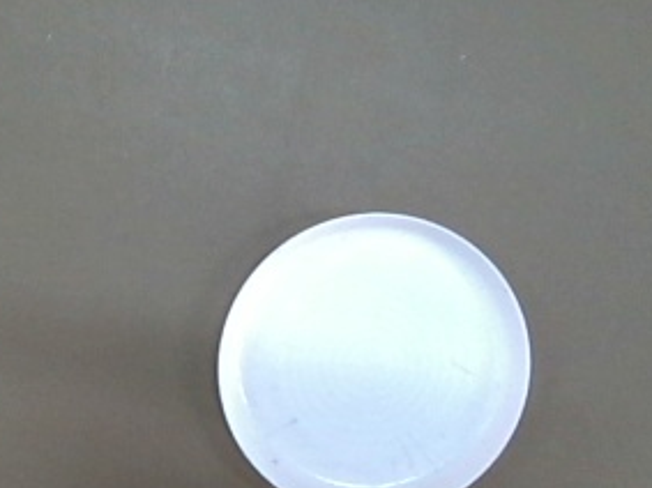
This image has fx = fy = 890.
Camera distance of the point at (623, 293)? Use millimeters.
554 mm or so.

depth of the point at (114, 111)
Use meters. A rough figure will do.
Roughly 0.52 m.

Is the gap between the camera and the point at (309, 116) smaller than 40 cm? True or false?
False.

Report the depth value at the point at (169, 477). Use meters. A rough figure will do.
I'd estimate 0.54 m.

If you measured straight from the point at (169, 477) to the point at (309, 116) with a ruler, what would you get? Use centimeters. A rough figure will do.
They're about 23 cm apart.

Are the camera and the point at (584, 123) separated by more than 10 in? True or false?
True.

